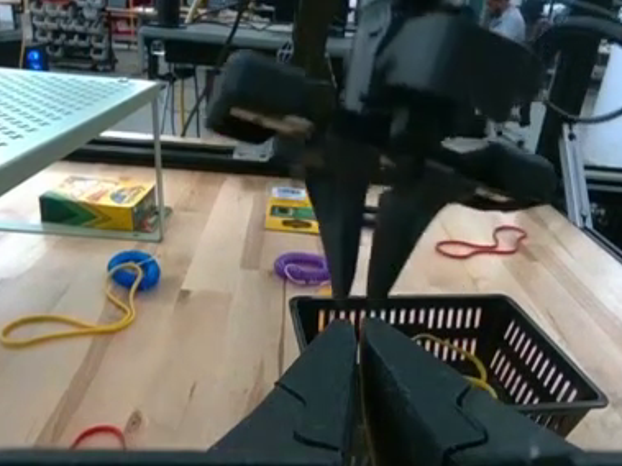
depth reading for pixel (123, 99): 39.4 cm
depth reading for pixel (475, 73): 22.5 cm
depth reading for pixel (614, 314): 47.7 cm
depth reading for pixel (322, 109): 25.6 cm
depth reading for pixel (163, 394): 32.9 cm
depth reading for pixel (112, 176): 70.1 cm
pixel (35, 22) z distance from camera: 396.6 cm
